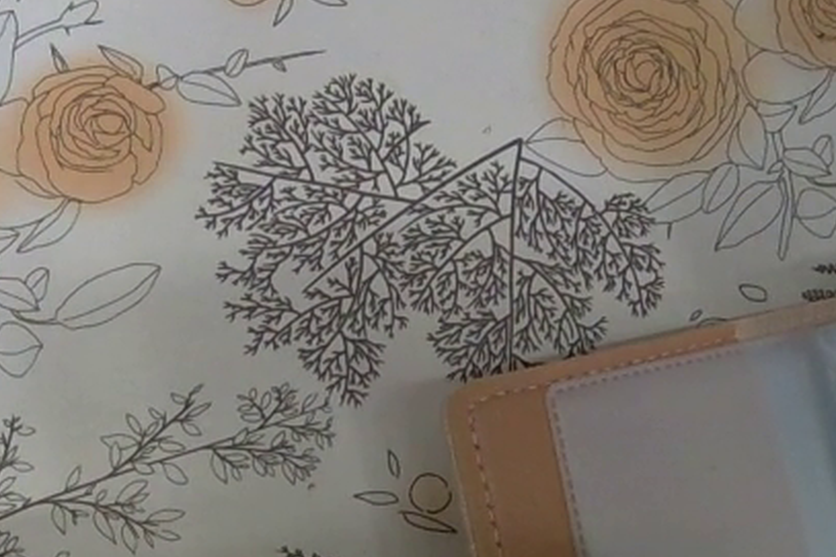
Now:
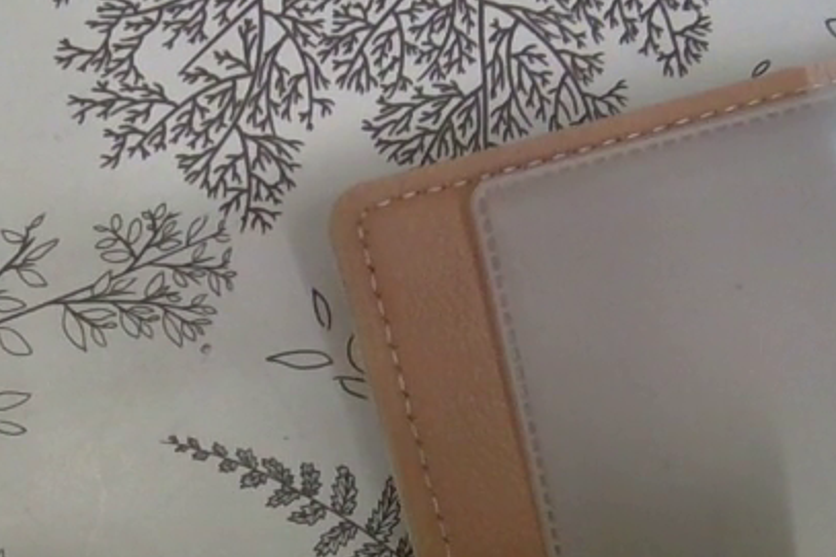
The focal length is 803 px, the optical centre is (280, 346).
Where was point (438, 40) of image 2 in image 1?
[481, 281]
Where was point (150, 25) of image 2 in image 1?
[284, 256]
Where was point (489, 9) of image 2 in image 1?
[517, 262]
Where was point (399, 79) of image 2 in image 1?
[454, 306]
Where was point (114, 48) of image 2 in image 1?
[257, 270]
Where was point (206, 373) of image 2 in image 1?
[310, 503]
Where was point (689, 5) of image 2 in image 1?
[650, 268]
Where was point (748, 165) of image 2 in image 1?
[685, 380]
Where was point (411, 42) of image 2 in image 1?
[463, 281]
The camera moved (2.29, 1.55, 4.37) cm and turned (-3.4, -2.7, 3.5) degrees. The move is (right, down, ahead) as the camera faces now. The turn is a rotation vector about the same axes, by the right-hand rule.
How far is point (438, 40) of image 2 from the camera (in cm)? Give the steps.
In image 1: (481, 281)
Lens distortion: small
Without the rotation = (481, 281) rotated by (3.4, 2.7, -3.5) degrees = (517, 218)
Disparity in y = 218 - 40 = 178 px
Pixels from centre = 218 - 346 = -128 px
Depth = (focal length * move down - pixels from centre * move ahead) / disparity = (803 * 1.55 - (-128) * 4.37) / 178 = (1244.65 - (-559.36)) / 178 = 1804.01 / 178 = 10.1 cm
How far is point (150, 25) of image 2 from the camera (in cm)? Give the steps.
In image 1: (284, 256)
Lens distortion: small
Without the rotation = (284, 256) rotated by (3.4, 2.7, -3.5) degrees = (315, 206)
Disparity in y = 206 - 25 = 181 px
Pixels from centre = 206 - 346 = -140 px
Depth = (focal length * move down - pixels from centre * move ahead) / disparity = (803 * 1.55 - (-140) * 4.37) / 181 = (1244.65 - (-611.8)) / 181 = 1856.45 / 181 = 10.3 cm
